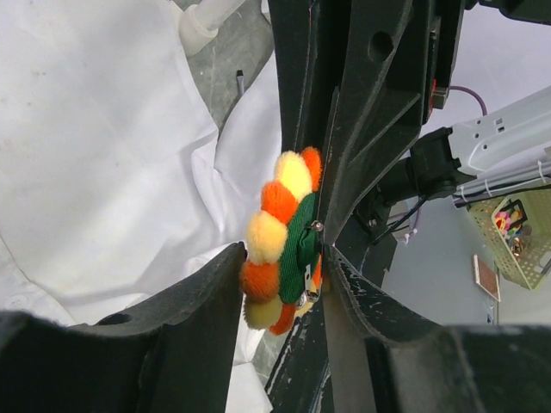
Someone facing the camera is told to glance toward the white button at <18, 300>. With 12 o'clock straight ahead, should they glance nearer 3 o'clock or 9 o'clock?
A. 3 o'clock B. 9 o'clock
-> A.
I want to add a text label beside the white button at <18, 300> on its side facing the gripper. Should it go to the left or right of the white button at <18, 300>?
A. left B. right
-> B.
Assuming they are the same real size, which would fill more of this camera's frame, the white button at <18, 300> or the fuzzy orange-and-yellow flower brooch?
A. the white button B. the fuzzy orange-and-yellow flower brooch
-> B.
